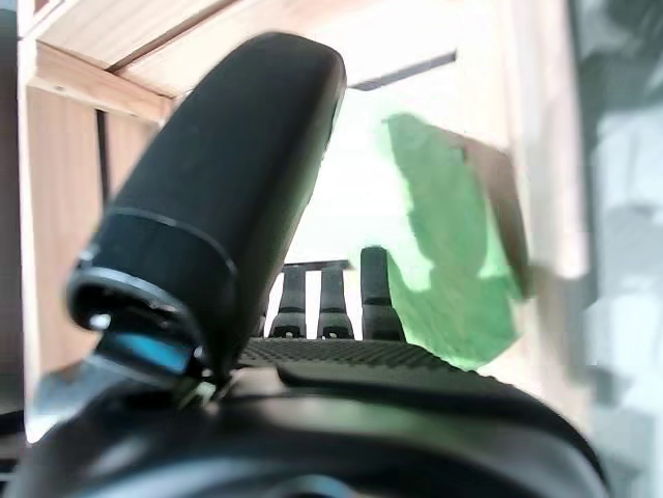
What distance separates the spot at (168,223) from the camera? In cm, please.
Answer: about 5.1 centimetres
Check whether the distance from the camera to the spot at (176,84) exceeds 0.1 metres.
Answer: yes
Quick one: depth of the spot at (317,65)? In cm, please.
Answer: about 8.0 centimetres
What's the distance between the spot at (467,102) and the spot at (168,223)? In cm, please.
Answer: about 23.2 centimetres
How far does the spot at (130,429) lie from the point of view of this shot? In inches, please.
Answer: about 1.8 inches
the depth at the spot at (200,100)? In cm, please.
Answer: about 6.5 centimetres
